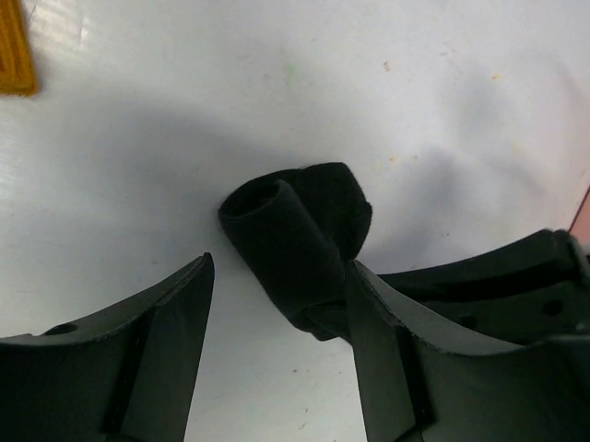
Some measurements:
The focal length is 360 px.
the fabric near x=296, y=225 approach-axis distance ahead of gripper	2.8 cm.
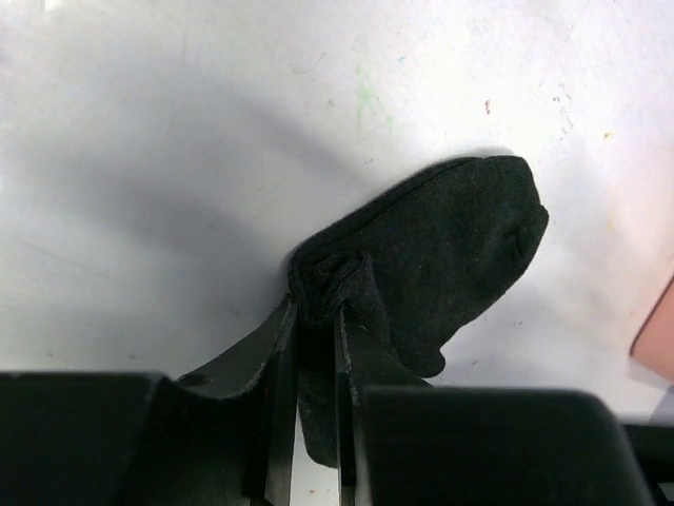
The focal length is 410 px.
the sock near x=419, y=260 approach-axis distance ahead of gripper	2.8 cm.
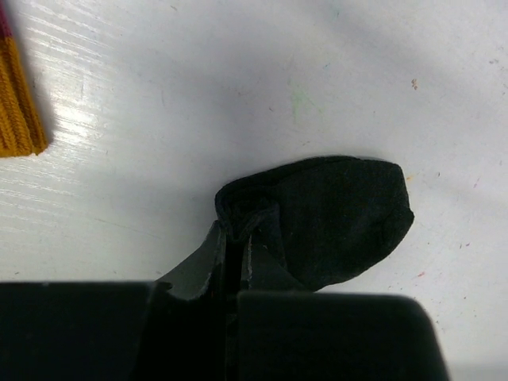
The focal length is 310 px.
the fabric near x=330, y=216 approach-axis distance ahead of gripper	2.0 cm.
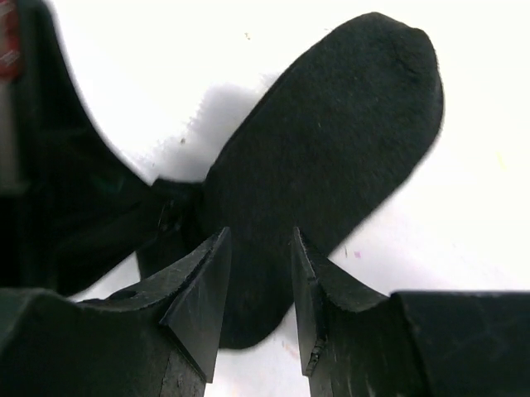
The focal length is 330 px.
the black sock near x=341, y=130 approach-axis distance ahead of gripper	6.6 cm.
